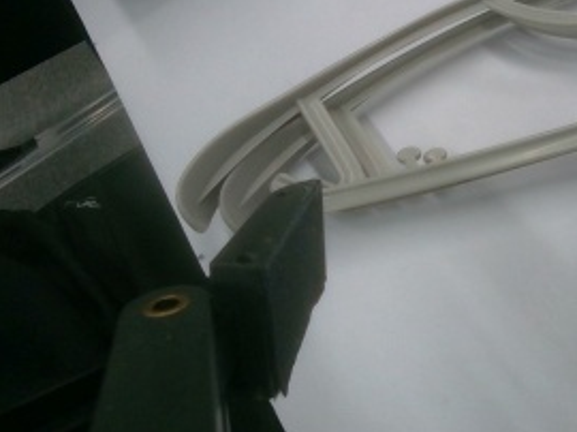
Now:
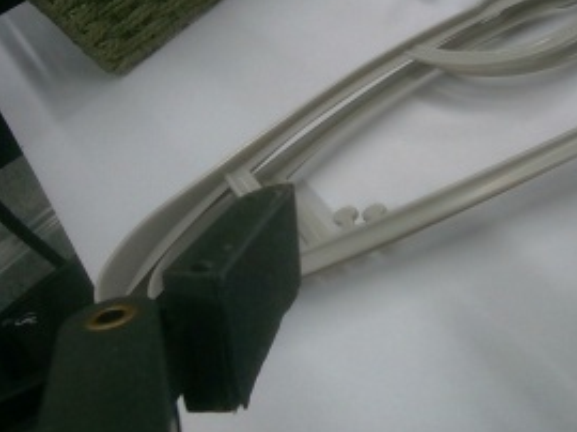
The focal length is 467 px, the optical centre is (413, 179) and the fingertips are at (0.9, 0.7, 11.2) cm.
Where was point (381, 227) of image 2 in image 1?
[438, 172]
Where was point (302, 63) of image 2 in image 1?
out of view
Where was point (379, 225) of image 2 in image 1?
[439, 169]
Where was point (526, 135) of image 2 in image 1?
out of view
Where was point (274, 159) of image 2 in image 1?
[342, 91]
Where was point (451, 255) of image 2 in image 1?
[500, 206]
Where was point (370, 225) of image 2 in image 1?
[431, 168]
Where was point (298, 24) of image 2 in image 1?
out of view
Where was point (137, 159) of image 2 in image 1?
[206, 72]
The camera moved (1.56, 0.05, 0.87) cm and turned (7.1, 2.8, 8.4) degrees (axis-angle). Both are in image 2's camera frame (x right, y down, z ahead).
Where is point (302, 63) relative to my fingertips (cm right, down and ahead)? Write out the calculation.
In image 1: out of view, so can't triangulate
Depth by eye ≈ 27.9 cm
Right of the camera = (x − centre x) × depth ÷ focal length = (302 − 413) × 27.9 ÷ 467 = -6.6 cm
Down from the camera = (y − centre y) × depth ÷ focal length = (63 − 179) × 27.9 ÷ 467 = -6.9 cm
Offset = (right, down, depth) − fingertips = (-6.6, -6.9, 27.9) − (0.9, 0.7, 11.2) = (-7.5, -7.6, 16.7) cm
Between the fingers? no
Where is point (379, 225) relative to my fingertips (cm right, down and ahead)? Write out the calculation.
In image 1: (439, 169)
Lens distortion: small
Corrected for the turn = (439, 169) rotated by (-7.1, -2.8, -8.4) degrees = (419, 225)
Disparity in x = 419 − 379 = 40 px
Pixels from centre = 419 − 413 = 6 px
Depth = (focal length × move right − pixels from centre × move ahead) ÷ disparity = (467 × 1.56 − 6 × 0.87) ÷ 40 = (728.52 − 5.22) ÷ 40 = 723.3 ÷ 40 = 18.1 cm
Right of the camera = (x − centre x) × depth ÷ focal length = (379 − 413) × 18.1 ÷ 467 = -1.3 cm
Down from the camera = (y − centre y) × depth ÷ focal length = (225 − 179) × 18.1 ÷ 467 = 1.8 cm
Offset = (right, down, depth) − fingertips = (-1.3, 1.8, 18.1) − (0.9, 0.7, 11.2) = (-2.2, 1.1, 6.9) cm
Between the fingers? no
